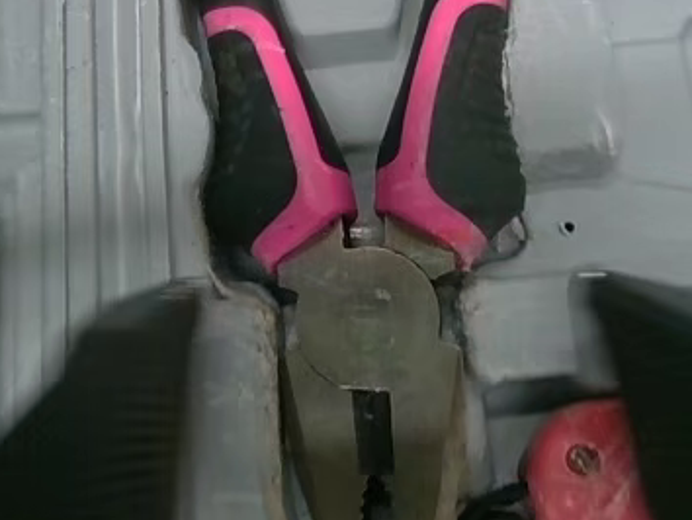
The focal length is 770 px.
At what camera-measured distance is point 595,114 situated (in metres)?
0.126

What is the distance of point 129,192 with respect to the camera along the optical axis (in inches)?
4.67

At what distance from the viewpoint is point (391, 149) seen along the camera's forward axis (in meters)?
0.115

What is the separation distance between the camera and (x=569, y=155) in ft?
0.416

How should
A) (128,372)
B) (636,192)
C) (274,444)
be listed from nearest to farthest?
(128,372), (274,444), (636,192)

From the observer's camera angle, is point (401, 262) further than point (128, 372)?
Yes

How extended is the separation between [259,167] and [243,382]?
0.106 feet

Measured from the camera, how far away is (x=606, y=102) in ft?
0.418

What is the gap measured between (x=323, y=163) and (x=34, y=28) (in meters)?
0.069

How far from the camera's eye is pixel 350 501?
0.110 meters

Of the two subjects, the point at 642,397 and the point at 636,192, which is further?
the point at 636,192

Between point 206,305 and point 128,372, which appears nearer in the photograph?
point 128,372

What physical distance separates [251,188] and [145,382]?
43 mm

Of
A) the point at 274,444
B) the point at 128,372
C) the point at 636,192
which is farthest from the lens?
the point at 636,192

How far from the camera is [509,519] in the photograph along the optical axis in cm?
11.4

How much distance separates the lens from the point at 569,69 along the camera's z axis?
0.127 metres

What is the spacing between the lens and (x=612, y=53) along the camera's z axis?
0.130 m

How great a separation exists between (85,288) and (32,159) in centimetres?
3.4

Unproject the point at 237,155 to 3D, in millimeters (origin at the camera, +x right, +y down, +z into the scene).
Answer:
(-17, -16, 118)

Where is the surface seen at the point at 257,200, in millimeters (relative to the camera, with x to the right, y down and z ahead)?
(-14, -9, 115)

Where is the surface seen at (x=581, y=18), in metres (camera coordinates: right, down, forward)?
(0.040, -0.041, 0.129)

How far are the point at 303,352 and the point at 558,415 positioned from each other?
3.8 centimetres
